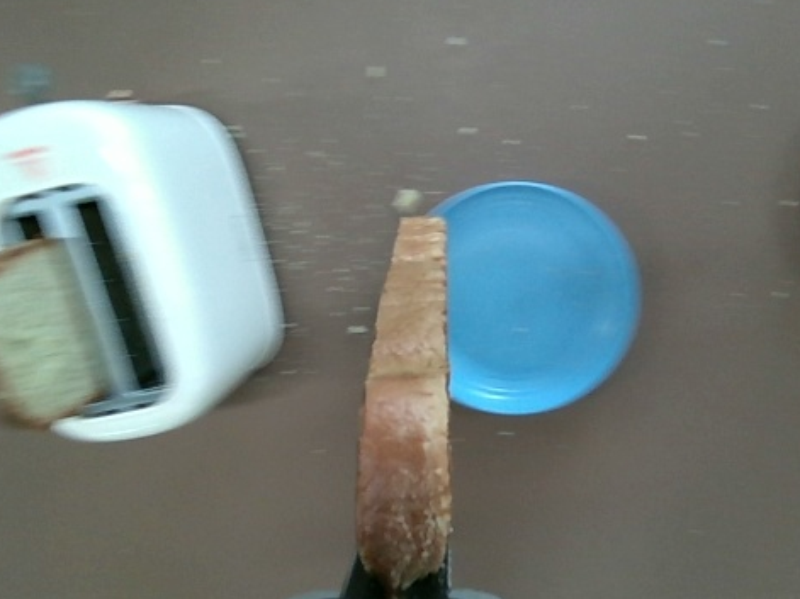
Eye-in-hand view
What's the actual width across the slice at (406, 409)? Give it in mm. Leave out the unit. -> 19
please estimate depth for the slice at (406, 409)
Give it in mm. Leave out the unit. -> 139
